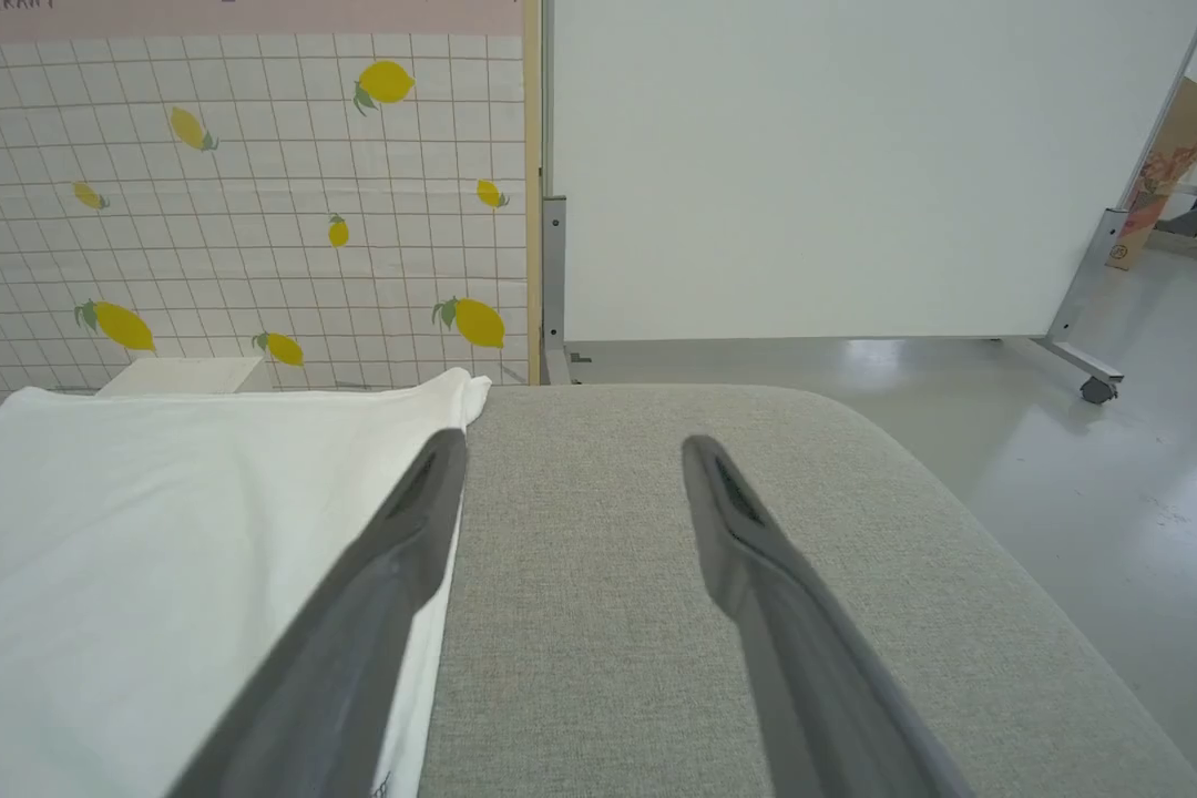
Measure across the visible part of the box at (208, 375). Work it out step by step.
True size: about 24.3 cm
Endpoints: (115, 377), (268, 374)
Size in the image = sqrt((268 - 115)^2 + (377 - 374)^2) = 153 px
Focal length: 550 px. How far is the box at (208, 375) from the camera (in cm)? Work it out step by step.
Distance from the camera = focal length * true size / size in the image = 550 * 24.3 / 153 = 87.4 cm
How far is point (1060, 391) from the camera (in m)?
1.128
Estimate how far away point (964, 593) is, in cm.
28.2
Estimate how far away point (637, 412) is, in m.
0.417
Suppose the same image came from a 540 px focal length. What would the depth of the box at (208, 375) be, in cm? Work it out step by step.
Distance from the camera = focal length * true size / size in the image = 540 * 24.3 / 153 = 85.8 cm
